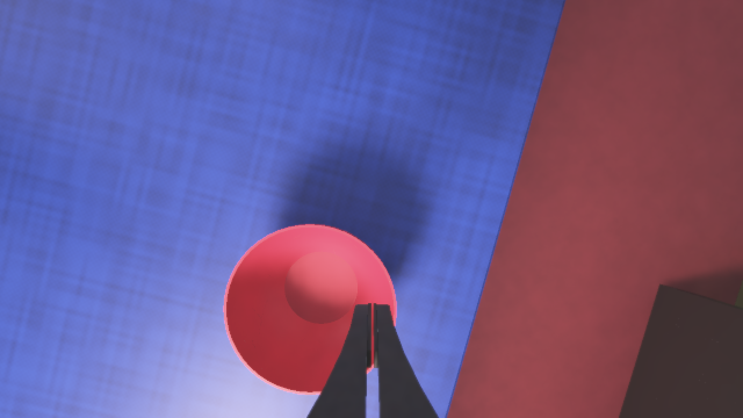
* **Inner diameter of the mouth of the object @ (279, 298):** 7.9 cm
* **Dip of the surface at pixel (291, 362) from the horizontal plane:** 70 deg
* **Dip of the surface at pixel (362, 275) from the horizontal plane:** 47 deg
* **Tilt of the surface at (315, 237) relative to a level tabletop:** 56 deg
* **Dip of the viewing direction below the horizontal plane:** 87 deg
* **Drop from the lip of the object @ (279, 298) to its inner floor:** 4.0 cm
